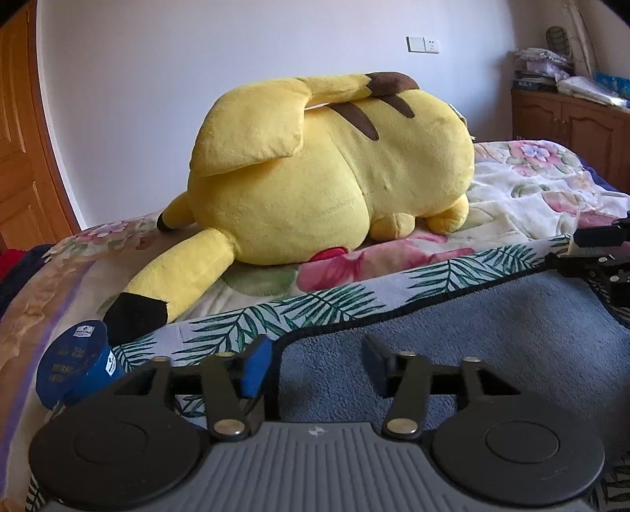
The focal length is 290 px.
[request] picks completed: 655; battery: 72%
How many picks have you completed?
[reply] I have completed 655 picks.
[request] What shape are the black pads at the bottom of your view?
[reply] The black pads are round and flat, like discs.
[request] Give the range difference of the towel at 473,335 relative to the blue tub at 75,362. (in metres)
[reply] 0.052 m
[request] Would the bed at 532,196 be more than 0.2 m from the camera in this shot?
[reply] yes
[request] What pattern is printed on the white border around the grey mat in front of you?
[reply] Dark green palm-like leaves
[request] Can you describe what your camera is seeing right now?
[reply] A large yellow plush toy is lying on a flowery bedspread, with a dark grey mat that has a leaf-print border in front of it. A small blue container sits on the left, and my gripper is visible along the bottom edge. Behind the bed are a plain pale wall, a wooden door on the left and a wooden cabinet with things piled on it on the right.
[request] delta depth the big yellow plush toy at 327,173 vs the surface at 138,327, in metres?
[reply] 0.070 m
